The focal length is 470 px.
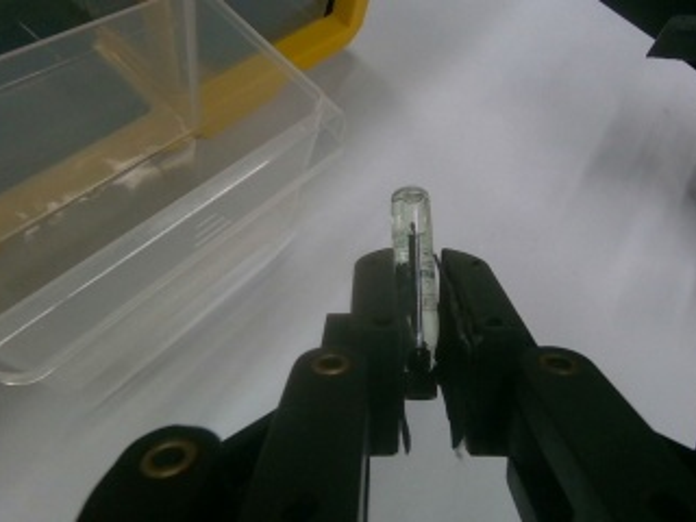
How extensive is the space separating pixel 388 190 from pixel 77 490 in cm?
20.1

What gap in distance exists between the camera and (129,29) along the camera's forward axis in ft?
0.523

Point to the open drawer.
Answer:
[107,185]

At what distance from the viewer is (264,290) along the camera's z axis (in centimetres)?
23.0

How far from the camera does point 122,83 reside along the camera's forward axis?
0.575 ft

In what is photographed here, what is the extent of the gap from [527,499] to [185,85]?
0.642 feet

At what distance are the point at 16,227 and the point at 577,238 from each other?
294 mm

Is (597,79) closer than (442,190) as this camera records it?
No

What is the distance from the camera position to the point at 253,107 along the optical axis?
0.189 m

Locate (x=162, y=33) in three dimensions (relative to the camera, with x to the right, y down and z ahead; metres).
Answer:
(-0.066, -0.081, 0.171)

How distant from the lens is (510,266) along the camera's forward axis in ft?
0.887

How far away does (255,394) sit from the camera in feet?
0.686

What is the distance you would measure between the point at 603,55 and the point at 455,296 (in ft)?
1.292

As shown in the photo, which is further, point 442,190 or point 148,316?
point 442,190

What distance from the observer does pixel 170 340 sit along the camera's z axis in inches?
8.30

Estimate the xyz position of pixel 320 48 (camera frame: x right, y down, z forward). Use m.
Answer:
(-0.016, -0.127, 0.284)

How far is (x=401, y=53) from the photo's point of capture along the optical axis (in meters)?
0.327
